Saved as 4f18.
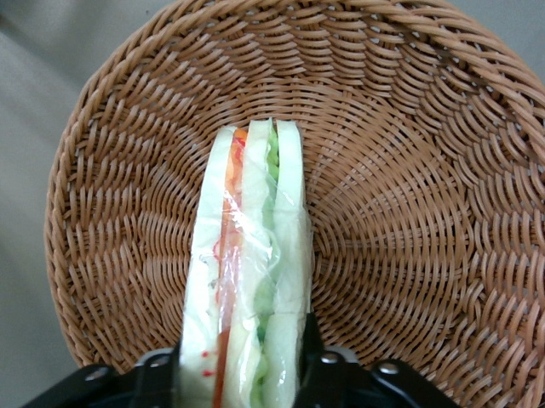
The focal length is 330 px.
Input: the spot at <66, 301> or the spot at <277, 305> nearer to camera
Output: The spot at <277, 305>, it seems.
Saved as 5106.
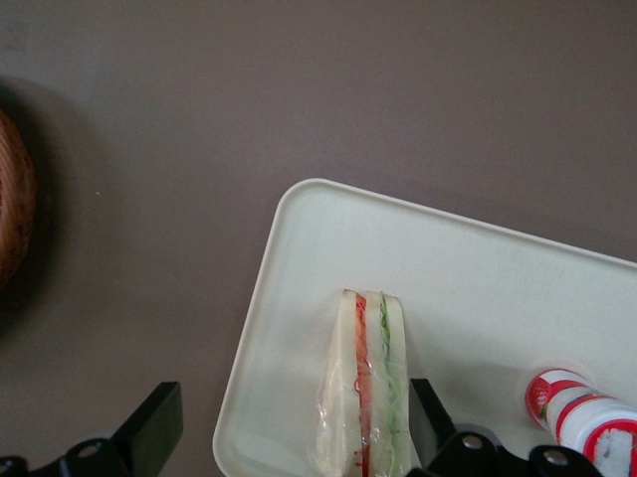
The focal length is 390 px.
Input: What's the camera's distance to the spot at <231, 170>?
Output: The depth is 0.335 meters.
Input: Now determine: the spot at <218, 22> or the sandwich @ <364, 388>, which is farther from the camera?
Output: The spot at <218, 22>, I'd say.
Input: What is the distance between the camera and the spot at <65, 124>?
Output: Looks like 0.357 meters.
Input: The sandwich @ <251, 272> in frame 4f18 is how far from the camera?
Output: 0.129 meters.
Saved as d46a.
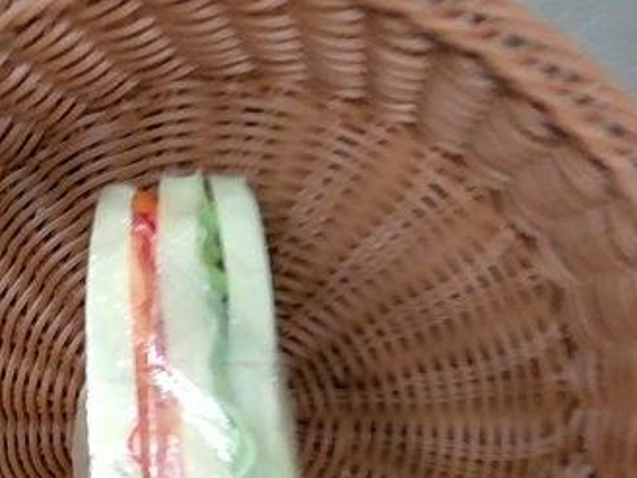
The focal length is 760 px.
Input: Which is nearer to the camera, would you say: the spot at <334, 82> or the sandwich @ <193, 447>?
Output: The closer one is the sandwich @ <193, 447>.
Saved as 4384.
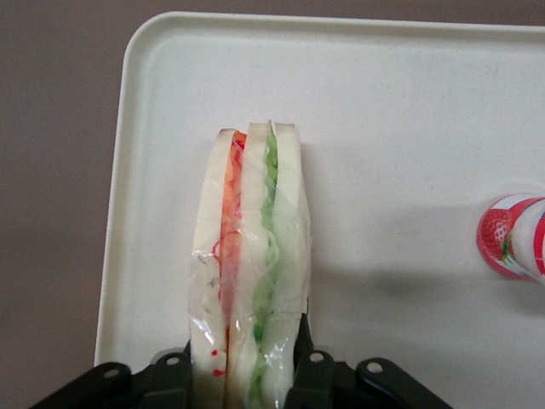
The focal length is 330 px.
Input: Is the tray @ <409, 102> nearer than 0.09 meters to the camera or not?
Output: no
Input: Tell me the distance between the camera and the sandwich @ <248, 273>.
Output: The sandwich @ <248, 273> sits about 0.125 meters away.
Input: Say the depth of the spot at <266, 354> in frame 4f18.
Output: Somewhere near 0.119 meters.
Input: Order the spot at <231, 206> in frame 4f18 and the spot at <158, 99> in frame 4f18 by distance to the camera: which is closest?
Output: The spot at <231, 206> in frame 4f18.
